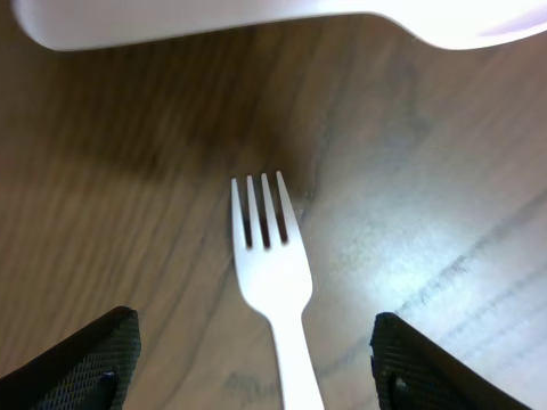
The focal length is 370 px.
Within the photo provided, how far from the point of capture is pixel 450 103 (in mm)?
119

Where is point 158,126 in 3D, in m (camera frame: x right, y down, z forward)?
(-0.039, -0.026, 0.122)

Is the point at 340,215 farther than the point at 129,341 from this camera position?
Yes

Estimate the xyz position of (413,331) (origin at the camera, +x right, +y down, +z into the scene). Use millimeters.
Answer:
(30, 28, 82)

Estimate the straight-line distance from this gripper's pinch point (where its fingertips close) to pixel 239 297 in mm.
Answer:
51

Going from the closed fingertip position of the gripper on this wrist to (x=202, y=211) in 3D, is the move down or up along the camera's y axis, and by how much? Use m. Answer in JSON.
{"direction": "up", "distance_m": 0.032}

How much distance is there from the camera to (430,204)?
131 mm

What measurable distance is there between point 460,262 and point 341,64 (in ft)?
0.27

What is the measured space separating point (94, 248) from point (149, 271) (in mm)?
23

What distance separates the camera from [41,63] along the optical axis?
0.378ft

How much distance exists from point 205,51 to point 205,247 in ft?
0.22

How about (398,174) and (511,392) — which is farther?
(511,392)

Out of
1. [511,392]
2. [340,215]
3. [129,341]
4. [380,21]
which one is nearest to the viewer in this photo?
[129,341]

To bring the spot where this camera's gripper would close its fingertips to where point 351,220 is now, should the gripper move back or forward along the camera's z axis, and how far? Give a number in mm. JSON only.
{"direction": "forward", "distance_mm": 38}

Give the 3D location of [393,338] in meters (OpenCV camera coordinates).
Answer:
(0.027, 0.030, 0.083)

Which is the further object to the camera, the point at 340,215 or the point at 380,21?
the point at 340,215

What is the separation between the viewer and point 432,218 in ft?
0.43

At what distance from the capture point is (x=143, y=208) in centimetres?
13.2

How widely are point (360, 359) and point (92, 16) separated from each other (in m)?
0.16

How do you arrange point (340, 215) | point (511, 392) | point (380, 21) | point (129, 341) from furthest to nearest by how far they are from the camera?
point (511, 392) → point (340, 215) → point (380, 21) → point (129, 341)

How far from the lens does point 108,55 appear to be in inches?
4.51

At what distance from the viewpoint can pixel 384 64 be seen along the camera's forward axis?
0.12 metres

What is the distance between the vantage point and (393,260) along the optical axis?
13.8 centimetres

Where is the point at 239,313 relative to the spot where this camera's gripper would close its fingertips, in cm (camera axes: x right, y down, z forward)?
(-0.8, 0.9, 5.3)

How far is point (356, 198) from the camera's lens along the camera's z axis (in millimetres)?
130

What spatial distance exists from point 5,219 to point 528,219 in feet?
0.62

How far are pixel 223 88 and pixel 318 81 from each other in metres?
0.03
